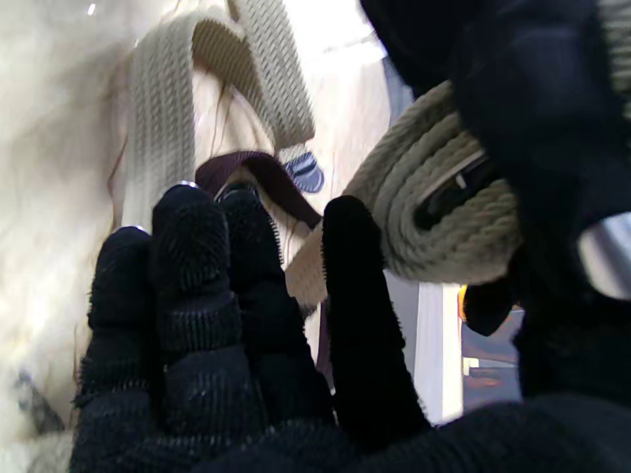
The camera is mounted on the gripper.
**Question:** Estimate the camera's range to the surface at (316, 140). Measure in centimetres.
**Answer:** 43.3

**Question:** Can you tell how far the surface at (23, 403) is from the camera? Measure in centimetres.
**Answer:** 12.4

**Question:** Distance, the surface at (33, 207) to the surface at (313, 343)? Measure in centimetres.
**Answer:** 29.3

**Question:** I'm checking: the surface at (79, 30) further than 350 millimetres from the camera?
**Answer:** no

